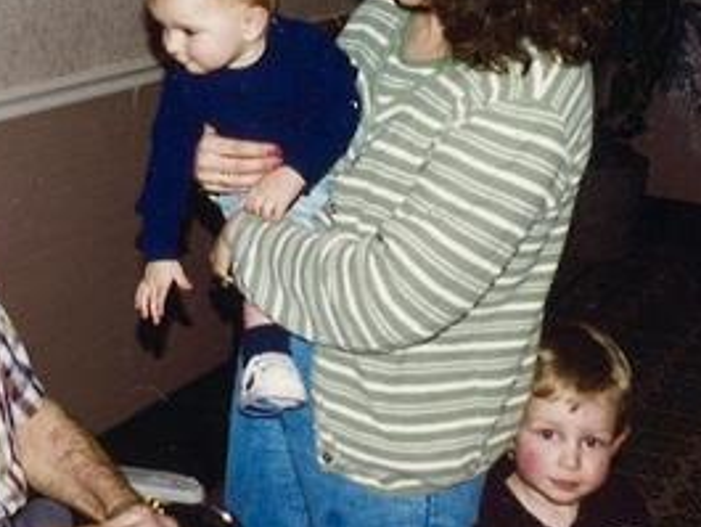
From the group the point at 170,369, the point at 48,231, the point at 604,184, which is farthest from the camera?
the point at 604,184

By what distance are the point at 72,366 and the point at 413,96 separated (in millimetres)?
2323

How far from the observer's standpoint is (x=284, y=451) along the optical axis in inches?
79.1

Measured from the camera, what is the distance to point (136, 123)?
398 centimetres

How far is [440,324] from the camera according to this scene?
174 centimetres

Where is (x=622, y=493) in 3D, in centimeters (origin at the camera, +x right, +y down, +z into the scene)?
(40, 34, 231)

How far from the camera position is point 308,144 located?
2372 millimetres

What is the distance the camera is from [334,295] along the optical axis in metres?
1.76

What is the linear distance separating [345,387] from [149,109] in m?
2.29

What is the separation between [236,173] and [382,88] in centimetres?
42

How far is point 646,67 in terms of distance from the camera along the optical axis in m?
5.99

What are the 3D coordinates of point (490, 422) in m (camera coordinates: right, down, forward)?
(0.17, 0.19, 1.89)

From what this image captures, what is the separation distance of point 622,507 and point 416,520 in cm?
53

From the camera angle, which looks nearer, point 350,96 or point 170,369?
point 350,96

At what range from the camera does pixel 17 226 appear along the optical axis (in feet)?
11.7

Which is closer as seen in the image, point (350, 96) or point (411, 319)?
point (411, 319)

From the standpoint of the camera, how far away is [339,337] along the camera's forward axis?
179cm

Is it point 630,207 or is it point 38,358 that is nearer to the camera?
point 38,358

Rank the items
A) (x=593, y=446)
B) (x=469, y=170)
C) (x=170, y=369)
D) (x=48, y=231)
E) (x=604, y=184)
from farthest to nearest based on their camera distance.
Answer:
(x=604, y=184) > (x=170, y=369) > (x=48, y=231) > (x=593, y=446) > (x=469, y=170)

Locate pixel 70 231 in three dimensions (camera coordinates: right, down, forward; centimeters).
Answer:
(-71, -8, 377)

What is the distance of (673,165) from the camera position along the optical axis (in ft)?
23.1

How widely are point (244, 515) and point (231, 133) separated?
65 cm

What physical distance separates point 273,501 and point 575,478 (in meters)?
0.46
